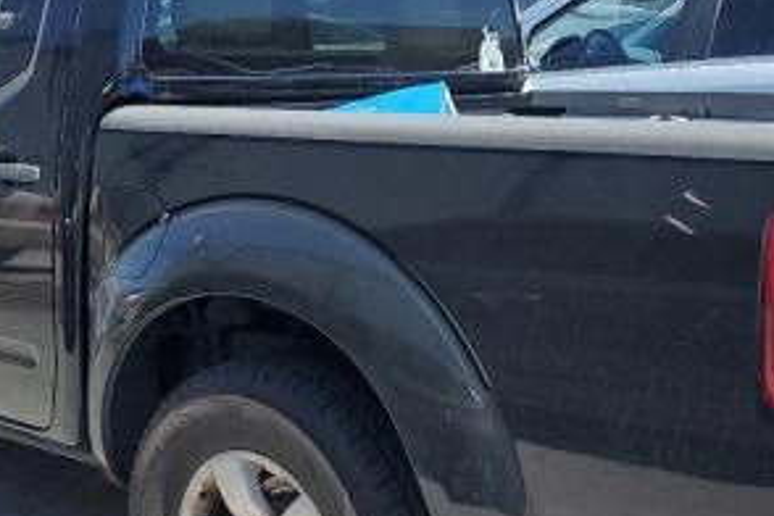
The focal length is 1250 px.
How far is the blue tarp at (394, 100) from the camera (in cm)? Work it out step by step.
Endpoints: (334, 107), (453, 99)
Real size: about 31.5 cm
Apparent size = sqrt((453 - 334)^2 + (107 - 99)^2) = 119 px
Depth = focal length * real size / apparent size = 1250 * 31.5 / 119 = 330.9 cm
